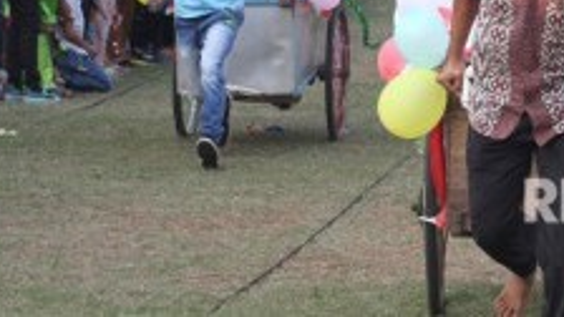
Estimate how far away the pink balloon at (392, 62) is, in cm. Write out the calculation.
Edges: (388, 37), (388, 81)
True size: about 17.5 cm
Size in pixels = 81 - 37 = 44 px
Focal length: about 2530 px
Depth = focal length * true size / size in pixels = 2530 * 17.5 / 44 = 1006.2 cm
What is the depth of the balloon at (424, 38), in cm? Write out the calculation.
Edges: (420, 7), (420, 67)
True size: about 23.2 cm
Size in pixels = 67 - 7 = 60 px
Depth = focal length * true size / size in pixels = 2530 * 23.2 / 60 = 978.3 cm
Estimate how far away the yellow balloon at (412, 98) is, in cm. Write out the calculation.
Edges: (412, 66), (412, 140)
True size: about 28.1 cm
Size in pixels = 140 - 66 = 74 px
Depth = focal length * true size / size in pixels = 2530 * 28.1 / 74 = 960.7 cm
